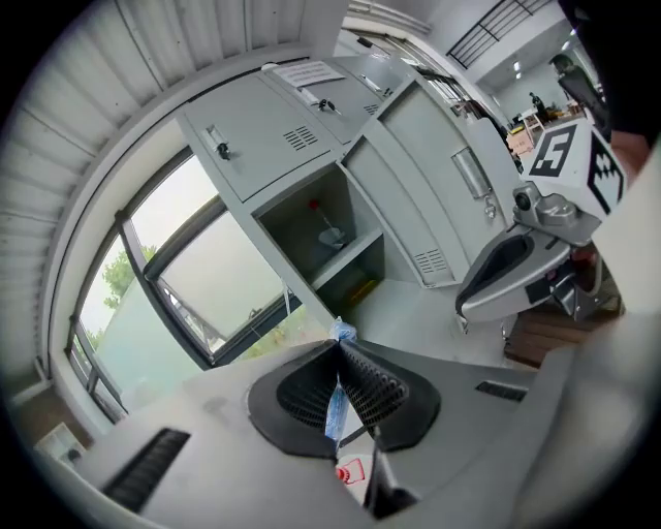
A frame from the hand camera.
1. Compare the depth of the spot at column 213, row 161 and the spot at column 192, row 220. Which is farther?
the spot at column 192, row 220
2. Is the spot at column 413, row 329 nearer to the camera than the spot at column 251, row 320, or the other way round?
the spot at column 413, row 329
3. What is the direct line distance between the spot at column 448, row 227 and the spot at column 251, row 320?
109cm
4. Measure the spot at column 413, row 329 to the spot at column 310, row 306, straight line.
30cm
